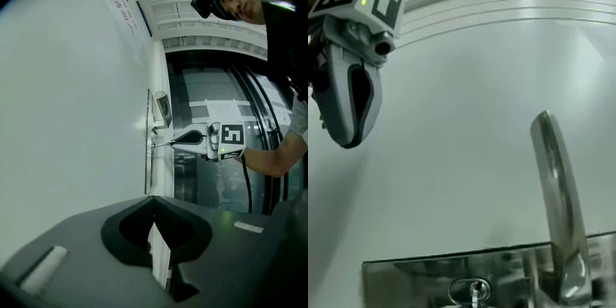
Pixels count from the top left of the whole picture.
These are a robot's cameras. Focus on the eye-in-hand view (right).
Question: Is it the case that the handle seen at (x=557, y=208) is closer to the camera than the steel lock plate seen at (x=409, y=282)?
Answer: Yep.

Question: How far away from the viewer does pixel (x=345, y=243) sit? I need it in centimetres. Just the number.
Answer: 18.3

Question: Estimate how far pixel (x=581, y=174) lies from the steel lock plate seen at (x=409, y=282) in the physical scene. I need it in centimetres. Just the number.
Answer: 19.9

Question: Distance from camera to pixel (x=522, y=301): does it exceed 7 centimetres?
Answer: Yep.

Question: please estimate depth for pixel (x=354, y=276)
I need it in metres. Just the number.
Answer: 0.158

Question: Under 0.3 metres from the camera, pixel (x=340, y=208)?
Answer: Yep.

